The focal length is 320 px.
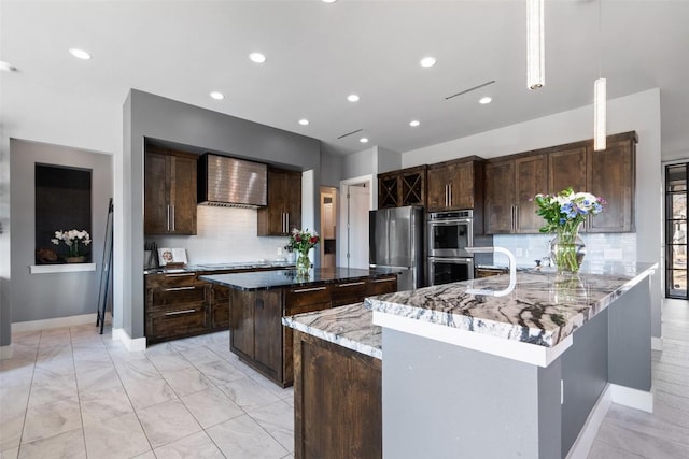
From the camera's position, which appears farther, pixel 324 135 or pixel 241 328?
pixel 324 135

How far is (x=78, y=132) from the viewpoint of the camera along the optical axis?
3885 mm

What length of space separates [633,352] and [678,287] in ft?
21.4

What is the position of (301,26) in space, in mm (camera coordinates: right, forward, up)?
(-335, 2539, 1603)

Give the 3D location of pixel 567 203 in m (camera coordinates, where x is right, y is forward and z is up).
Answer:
(1.22, 1.77, 0.14)

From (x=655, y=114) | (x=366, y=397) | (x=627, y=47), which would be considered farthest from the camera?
(x=655, y=114)

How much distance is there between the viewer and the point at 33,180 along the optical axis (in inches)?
171

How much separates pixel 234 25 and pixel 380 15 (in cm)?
114

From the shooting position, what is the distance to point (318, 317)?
1447mm

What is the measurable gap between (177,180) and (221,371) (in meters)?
2.59

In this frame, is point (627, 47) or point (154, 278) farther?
point (154, 278)

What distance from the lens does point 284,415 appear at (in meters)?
2.27

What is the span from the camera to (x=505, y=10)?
2.33 metres

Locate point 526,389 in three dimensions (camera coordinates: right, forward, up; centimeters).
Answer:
(39, 68, -34)

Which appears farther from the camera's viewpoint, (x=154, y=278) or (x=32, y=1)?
(x=154, y=278)

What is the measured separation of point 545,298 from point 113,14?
3.29 m

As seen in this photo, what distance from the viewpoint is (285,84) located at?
3.47m

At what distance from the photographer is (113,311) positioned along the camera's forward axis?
4191 millimetres

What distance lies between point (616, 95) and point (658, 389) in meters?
3.12

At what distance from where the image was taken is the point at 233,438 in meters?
2.02

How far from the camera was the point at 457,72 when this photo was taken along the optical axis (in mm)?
3197

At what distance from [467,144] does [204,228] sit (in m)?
4.31

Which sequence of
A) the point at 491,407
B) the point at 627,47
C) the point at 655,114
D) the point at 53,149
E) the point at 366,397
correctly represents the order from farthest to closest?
1. the point at 53,149
2. the point at 655,114
3. the point at 627,47
4. the point at 366,397
5. the point at 491,407
